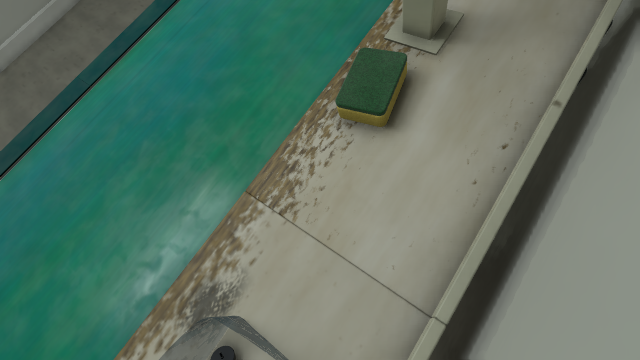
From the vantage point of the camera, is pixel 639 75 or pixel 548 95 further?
pixel 548 95

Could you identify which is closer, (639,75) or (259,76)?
(639,75)

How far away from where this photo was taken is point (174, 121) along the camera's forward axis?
0.491m

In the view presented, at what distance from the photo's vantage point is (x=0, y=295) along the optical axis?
0.431 m

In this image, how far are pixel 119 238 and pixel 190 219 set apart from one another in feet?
0.347

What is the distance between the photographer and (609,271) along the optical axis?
0.139 m

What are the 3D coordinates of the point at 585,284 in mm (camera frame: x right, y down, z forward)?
(129, 51, 153)

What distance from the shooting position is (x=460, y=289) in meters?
0.276

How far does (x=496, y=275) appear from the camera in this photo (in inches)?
14.26

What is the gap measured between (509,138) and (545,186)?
82 millimetres

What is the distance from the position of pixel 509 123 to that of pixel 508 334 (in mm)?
239

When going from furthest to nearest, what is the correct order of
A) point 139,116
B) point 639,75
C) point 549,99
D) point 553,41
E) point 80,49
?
point 80,49 → point 139,116 → point 553,41 → point 549,99 → point 639,75

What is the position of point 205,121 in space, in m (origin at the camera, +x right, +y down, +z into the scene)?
(-0.173, -0.089, 0.476)

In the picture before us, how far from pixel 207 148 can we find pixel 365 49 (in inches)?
10.16

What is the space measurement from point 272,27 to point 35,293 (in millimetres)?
517

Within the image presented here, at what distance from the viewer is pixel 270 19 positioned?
53.9cm

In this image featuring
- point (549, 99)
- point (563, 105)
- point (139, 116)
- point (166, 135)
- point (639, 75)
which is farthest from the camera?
point (139, 116)

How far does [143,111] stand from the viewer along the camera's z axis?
517mm

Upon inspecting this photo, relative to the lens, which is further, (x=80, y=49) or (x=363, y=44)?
(x=80, y=49)

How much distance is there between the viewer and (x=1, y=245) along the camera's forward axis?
468 mm

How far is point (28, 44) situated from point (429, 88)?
2881 mm

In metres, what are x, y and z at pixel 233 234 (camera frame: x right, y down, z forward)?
(-0.105, 0.066, 0.382)

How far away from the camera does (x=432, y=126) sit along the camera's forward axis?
380 millimetres
